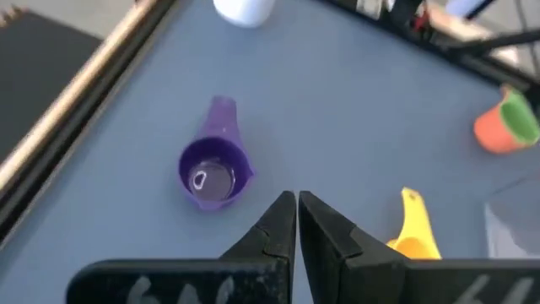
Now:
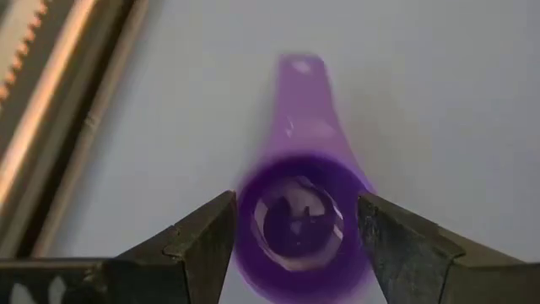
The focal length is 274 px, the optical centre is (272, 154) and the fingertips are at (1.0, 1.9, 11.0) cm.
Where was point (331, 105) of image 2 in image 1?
[236, 125]
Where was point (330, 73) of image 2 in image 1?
[238, 111]
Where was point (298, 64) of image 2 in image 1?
[223, 102]
